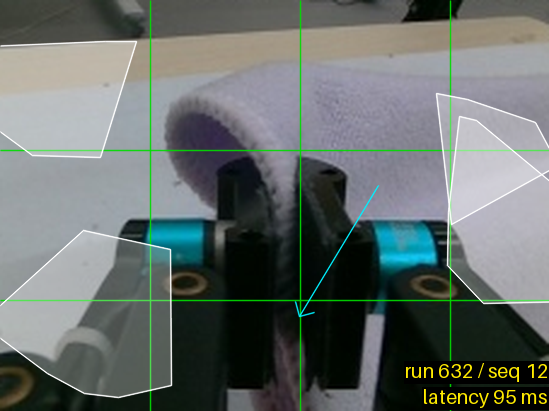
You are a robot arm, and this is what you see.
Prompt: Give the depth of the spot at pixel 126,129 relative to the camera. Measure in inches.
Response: 9.4 inches

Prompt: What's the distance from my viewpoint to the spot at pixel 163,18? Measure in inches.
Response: 65.6 inches

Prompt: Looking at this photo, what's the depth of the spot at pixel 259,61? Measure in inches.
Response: 12.8 inches

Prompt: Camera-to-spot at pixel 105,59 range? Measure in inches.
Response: 11.4 inches

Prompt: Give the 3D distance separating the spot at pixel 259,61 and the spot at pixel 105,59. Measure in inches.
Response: 3.7 inches

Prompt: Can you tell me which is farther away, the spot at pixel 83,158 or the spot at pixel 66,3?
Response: The spot at pixel 66,3

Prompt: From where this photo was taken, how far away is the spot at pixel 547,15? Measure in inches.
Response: 103.8 inches

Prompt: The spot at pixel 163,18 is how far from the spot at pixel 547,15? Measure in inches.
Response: 77.7 inches

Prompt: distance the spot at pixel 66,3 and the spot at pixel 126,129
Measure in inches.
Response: 62.3 inches

